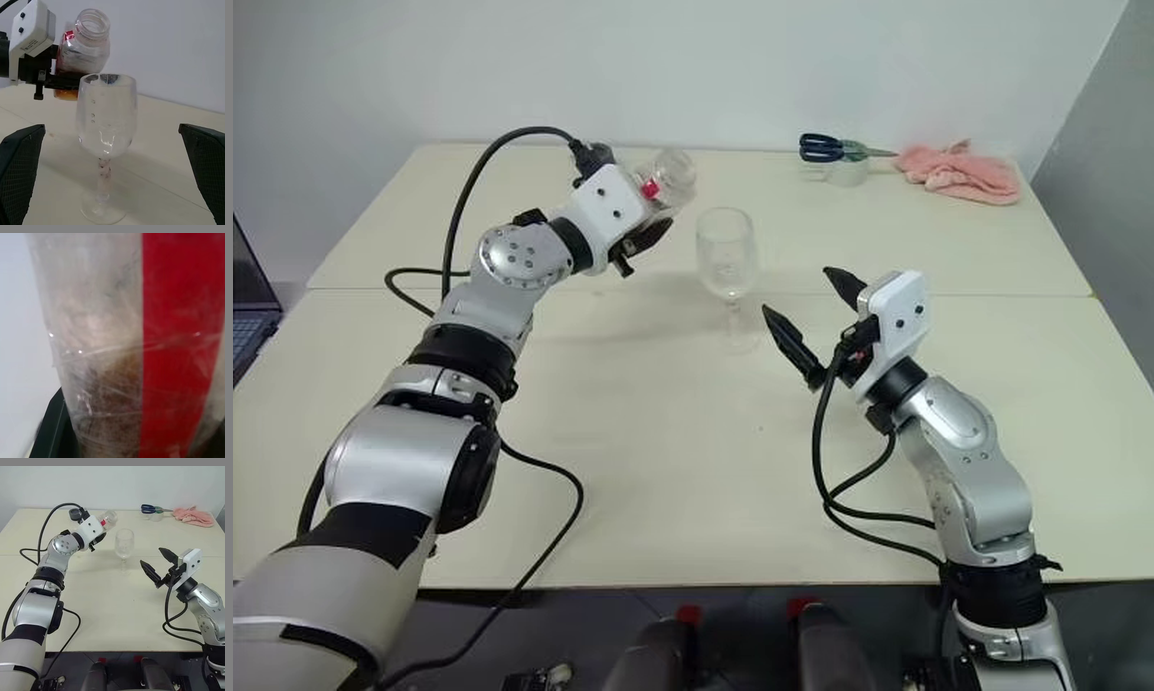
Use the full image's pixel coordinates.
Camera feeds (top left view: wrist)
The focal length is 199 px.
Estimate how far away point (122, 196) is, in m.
0.298
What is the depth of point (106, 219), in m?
0.263
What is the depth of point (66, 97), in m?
0.271
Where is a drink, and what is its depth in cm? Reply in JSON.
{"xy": [65, 94], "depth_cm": 26.5}
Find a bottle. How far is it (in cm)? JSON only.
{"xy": [83, 46], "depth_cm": 21.3}
